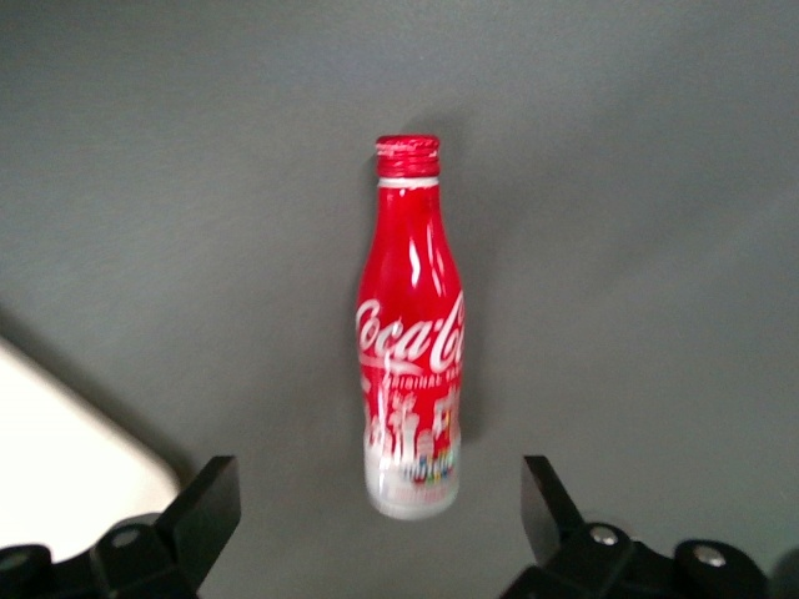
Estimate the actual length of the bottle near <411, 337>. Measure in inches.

7.5

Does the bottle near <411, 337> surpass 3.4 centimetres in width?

yes

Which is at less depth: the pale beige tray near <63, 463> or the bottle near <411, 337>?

bottle

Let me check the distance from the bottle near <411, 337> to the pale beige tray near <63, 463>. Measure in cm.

22.0

